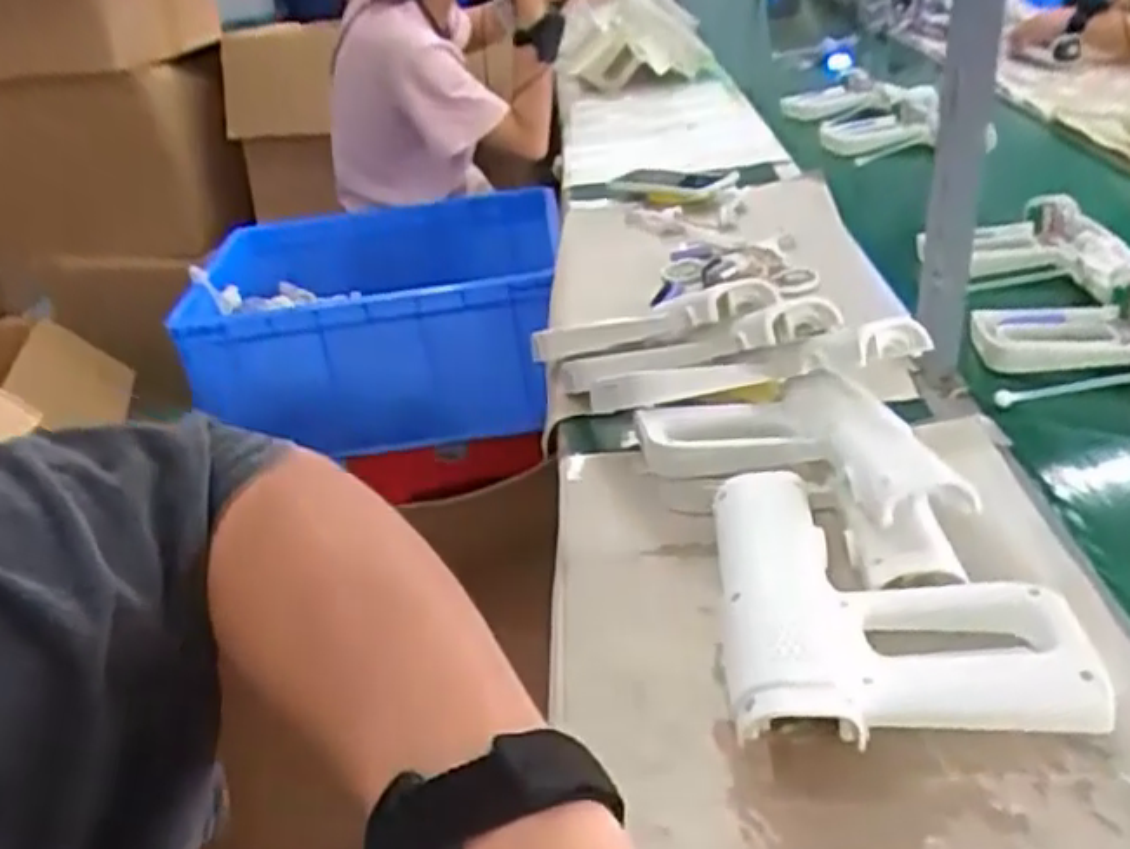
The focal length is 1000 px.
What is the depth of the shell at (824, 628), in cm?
57.2
